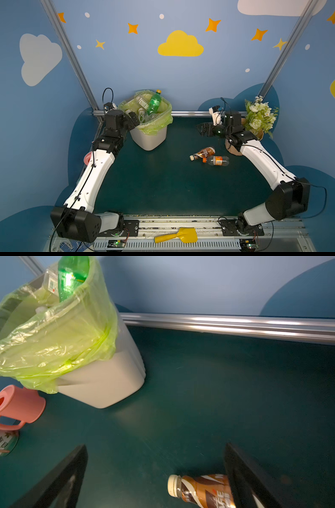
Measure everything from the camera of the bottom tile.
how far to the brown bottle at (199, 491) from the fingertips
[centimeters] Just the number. 22.4
